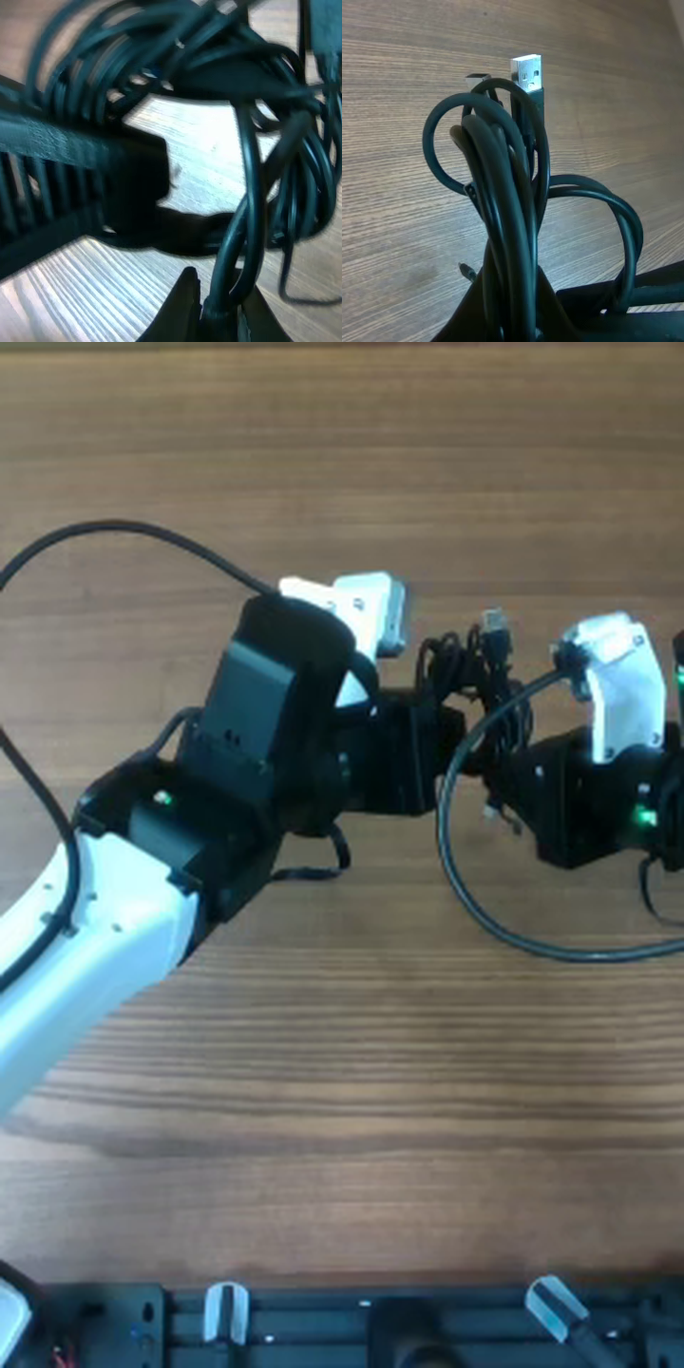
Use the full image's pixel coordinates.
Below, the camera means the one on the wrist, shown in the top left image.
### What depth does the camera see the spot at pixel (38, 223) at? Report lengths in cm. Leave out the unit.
8.8

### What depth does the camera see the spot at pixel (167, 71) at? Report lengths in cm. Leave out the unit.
8.3

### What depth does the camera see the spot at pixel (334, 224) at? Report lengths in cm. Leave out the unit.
20.3

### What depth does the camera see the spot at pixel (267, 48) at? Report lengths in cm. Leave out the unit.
8.2

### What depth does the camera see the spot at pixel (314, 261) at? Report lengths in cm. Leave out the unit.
20.6

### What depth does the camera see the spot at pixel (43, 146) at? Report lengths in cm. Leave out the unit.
8.1

